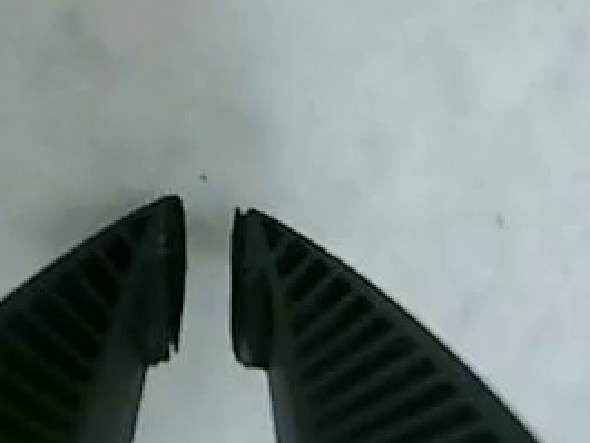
Input: What's the z-distance of the spot at pixel x=513, y=96 from the camera?
1) 1367 millimeters 2) 282 millimeters 3) 621 millimeters 4) 128 millimeters
Output: 4
Input: What's the z-distance of the spot at pixel x=339, y=61 from the camera?
1) 125 millimeters 2) 59 millimeters
Output: 1
Input: What's the z-distance of the spot at pixel x=406, y=299 from the camera?
1) 63 millimeters 2) 139 millimeters 3) 207 millimeters 4) 93 millimeters
Output: 2
Input: What's the z-distance of the spot at pixel x=119, y=25 from the camera?
1) 370 millimeters 2) 120 millimeters 3) 211 millimeters
Output: 2
Input: What's the z-distance of the spot at pixel x=388, y=419 from the camera?
1) 98 millimeters 2) 224 millimeters 3) 148 millimeters 4) 341 millimeters
Output: 1
Input: What's the z-distance of the spot at pixel x=154, y=381 from the camera?
1) 67 millimeters 2) 141 millimeters
Output: 2
